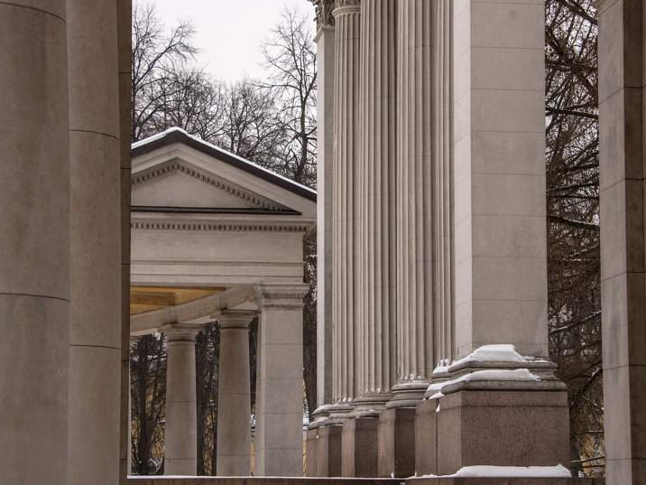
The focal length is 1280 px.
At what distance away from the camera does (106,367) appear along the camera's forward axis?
42.7 feet

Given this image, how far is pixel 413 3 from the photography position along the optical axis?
28519mm

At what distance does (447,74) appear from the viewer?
82.7 feet

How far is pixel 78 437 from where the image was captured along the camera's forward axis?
12.6 meters

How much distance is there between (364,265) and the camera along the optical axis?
1262 inches

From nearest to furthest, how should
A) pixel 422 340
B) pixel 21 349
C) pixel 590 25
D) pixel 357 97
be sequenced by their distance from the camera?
pixel 21 349
pixel 422 340
pixel 357 97
pixel 590 25

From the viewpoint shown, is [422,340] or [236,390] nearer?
[422,340]

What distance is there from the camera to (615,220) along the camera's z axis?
1525 centimetres

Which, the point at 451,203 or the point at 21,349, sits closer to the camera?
the point at 21,349

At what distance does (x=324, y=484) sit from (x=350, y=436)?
4.75 meters

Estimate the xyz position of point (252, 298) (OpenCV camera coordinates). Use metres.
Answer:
(-2.08, 1.65, 37.73)

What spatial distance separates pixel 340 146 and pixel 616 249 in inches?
818

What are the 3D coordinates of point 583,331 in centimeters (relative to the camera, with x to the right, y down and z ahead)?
(868, 298, 4240)

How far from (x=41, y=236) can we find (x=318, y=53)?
112 ft

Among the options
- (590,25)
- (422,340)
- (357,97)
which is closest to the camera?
(422,340)

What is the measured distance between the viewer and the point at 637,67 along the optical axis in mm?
15192

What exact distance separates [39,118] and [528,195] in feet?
50.6

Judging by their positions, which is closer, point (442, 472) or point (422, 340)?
point (442, 472)

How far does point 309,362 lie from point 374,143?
1432 inches

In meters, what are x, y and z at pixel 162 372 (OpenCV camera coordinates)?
(-8.45, 6.86, 67.65)

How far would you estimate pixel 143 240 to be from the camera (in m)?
33.8

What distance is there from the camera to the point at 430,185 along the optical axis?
89.6 feet

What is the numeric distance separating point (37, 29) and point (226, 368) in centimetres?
3306
